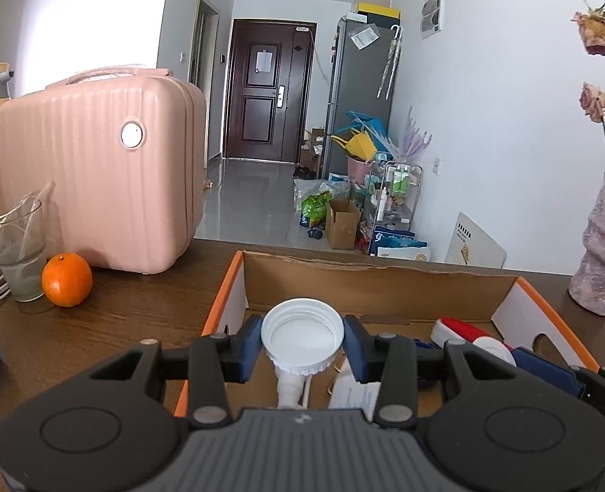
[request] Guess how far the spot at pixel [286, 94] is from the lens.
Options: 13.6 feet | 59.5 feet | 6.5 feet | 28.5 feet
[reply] 13.6 feet
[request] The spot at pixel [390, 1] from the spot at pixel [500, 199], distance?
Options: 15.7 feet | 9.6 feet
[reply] 9.6 feet
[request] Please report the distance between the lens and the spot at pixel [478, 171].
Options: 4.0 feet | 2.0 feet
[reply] 4.0 feet
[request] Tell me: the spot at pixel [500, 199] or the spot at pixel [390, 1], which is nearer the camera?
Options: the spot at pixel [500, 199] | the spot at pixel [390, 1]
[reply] the spot at pixel [500, 199]
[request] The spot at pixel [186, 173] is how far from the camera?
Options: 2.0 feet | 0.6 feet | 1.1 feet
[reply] 1.1 feet
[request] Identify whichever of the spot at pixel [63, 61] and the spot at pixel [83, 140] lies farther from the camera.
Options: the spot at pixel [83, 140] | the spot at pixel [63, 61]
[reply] the spot at pixel [63, 61]
